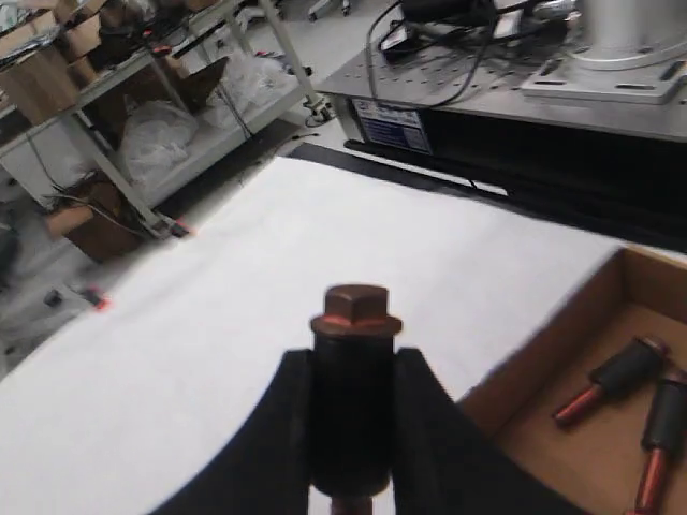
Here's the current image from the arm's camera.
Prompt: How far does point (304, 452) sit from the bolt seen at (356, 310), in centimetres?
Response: That's roughly 2.8 centimetres.

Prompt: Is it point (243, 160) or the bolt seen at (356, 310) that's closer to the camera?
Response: The bolt seen at (356, 310) is closer.

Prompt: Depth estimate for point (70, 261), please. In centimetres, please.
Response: 259.7 centimetres.

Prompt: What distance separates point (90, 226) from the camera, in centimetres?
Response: 237.8 centimetres.

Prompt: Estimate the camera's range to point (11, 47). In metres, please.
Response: Its depth is about 2.271 metres.

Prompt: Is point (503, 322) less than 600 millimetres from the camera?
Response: yes

